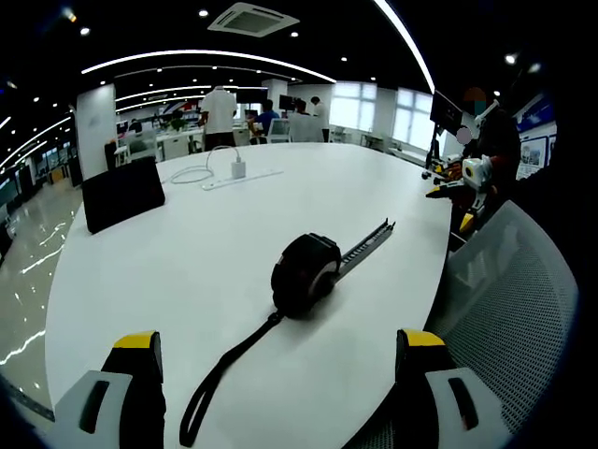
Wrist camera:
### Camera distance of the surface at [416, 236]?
Approximately 398 millimetres.

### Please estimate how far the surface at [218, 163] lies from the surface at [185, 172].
Roughly 154 millimetres in a straight line.

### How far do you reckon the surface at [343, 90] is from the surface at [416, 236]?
6177 millimetres or so.

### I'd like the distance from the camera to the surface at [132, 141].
It's about 1911 millimetres away.

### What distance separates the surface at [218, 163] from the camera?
755 millimetres or so.

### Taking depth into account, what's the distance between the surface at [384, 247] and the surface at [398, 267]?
They're about 58 millimetres apart.

